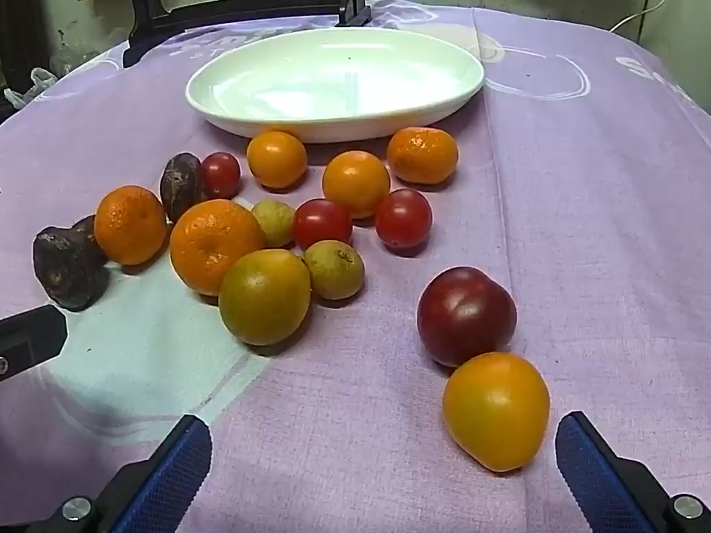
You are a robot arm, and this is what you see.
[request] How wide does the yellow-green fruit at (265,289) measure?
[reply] about 1.5 inches
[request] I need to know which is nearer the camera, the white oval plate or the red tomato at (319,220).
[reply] the red tomato
